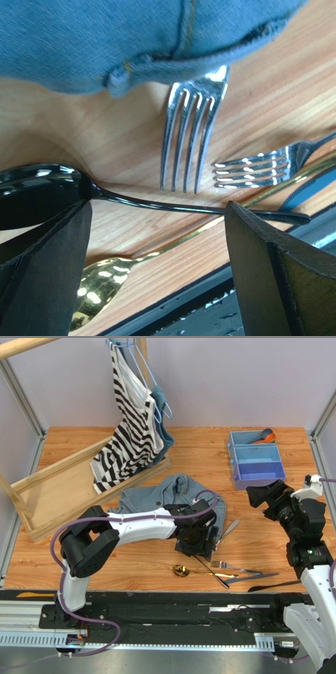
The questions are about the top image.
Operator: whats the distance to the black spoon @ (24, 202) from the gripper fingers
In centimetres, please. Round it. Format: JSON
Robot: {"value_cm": 6}
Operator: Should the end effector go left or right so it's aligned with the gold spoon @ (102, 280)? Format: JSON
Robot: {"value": "left"}
